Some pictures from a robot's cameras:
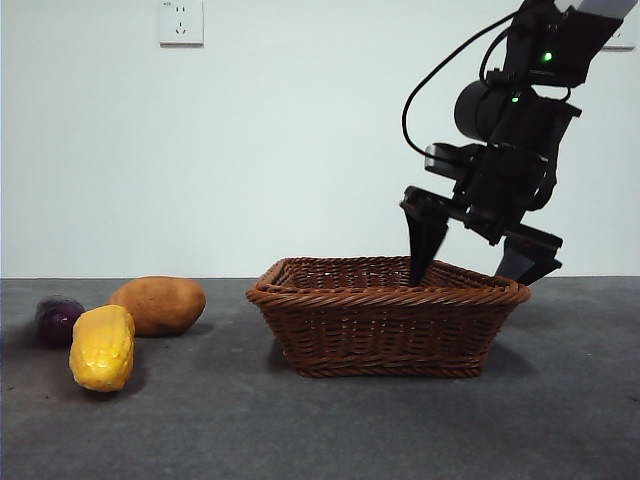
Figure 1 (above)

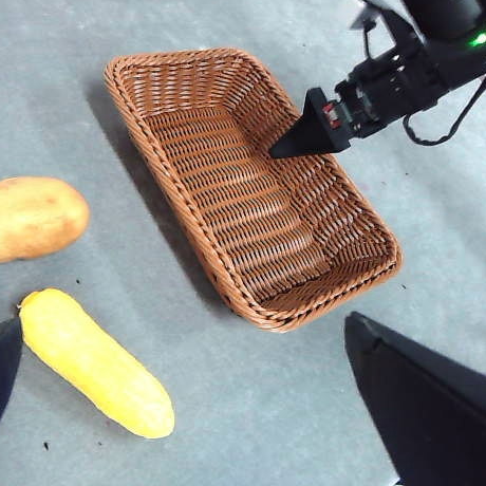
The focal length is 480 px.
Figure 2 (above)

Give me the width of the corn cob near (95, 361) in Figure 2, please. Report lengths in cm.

4.0cm.

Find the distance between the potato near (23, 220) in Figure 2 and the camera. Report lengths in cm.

34.6cm.

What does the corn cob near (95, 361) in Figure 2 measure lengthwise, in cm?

13.7cm.

